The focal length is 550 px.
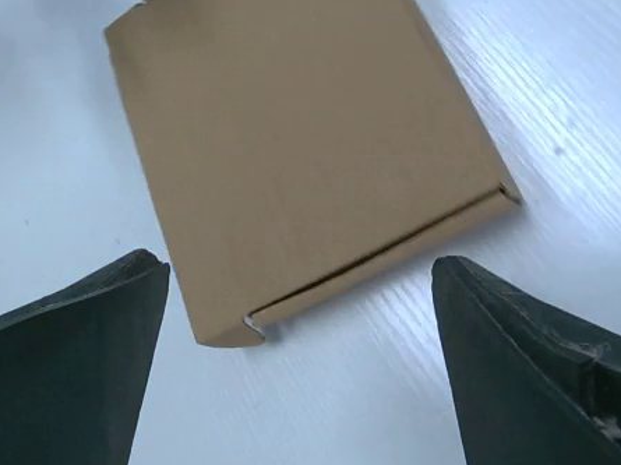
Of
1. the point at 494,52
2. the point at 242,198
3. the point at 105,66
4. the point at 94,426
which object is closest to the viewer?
the point at 94,426

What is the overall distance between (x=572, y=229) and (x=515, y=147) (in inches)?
1.64

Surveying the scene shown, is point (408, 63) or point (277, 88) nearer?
point (408, 63)

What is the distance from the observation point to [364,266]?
23.6cm

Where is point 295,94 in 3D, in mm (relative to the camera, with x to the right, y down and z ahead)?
(-7, -65, 255)

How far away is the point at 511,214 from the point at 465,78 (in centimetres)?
6.5

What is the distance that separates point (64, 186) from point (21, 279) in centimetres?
8.2

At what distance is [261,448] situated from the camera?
11.59 inches

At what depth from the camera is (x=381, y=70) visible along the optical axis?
0.770ft

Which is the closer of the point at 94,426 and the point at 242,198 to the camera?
the point at 94,426

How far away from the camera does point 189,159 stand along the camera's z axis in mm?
284

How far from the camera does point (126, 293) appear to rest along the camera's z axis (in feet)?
0.384

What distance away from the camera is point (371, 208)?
0.234m

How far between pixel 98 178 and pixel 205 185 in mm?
133

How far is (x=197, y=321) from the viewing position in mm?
274

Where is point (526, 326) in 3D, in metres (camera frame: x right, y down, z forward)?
(0.036, 0.015, 0.092)

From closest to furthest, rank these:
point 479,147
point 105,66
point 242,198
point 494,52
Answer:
point 479,147 < point 494,52 < point 242,198 < point 105,66

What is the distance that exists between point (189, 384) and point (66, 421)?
24.1 centimetres

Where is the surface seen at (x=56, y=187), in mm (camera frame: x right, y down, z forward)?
(-185, -33, 395)

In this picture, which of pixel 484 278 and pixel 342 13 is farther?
pixel 342 13

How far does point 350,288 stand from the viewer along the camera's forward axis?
0.891ft

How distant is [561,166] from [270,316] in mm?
143

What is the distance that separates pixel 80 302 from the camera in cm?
10.1
